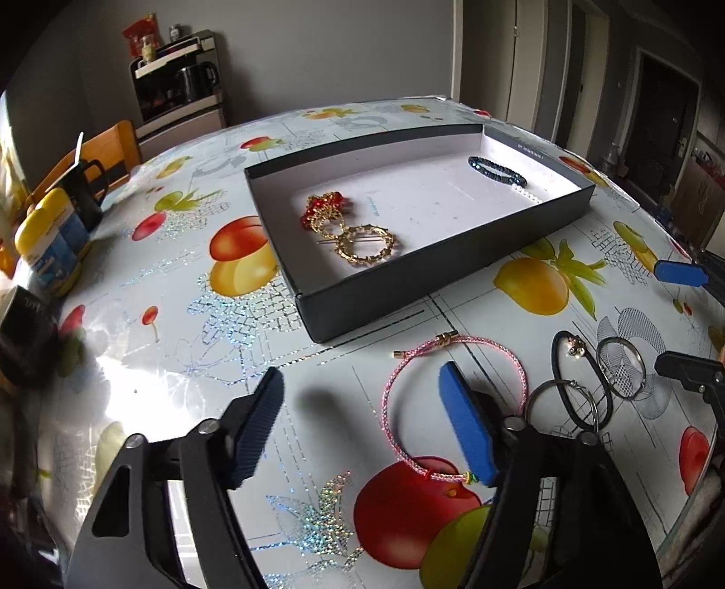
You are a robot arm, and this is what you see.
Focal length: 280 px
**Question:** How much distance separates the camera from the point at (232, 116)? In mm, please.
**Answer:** Around 1019 millimeters

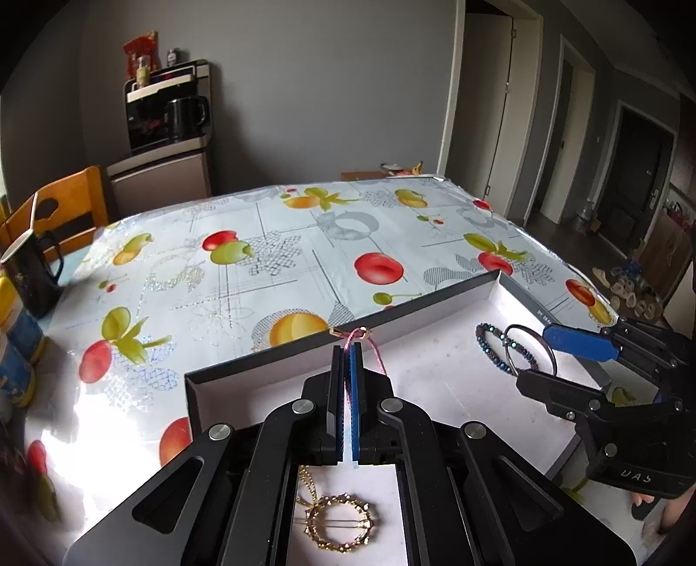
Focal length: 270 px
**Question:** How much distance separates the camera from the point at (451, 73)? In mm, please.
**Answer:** Around 1090 millimeters

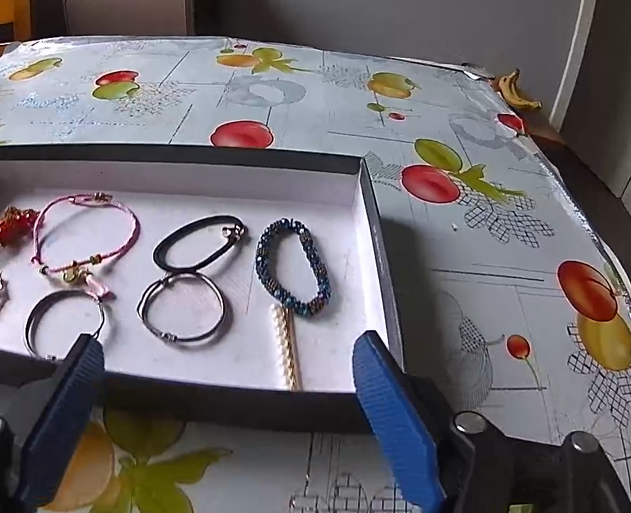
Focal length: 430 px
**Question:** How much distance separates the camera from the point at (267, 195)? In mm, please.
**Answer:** Around 289 millimeters

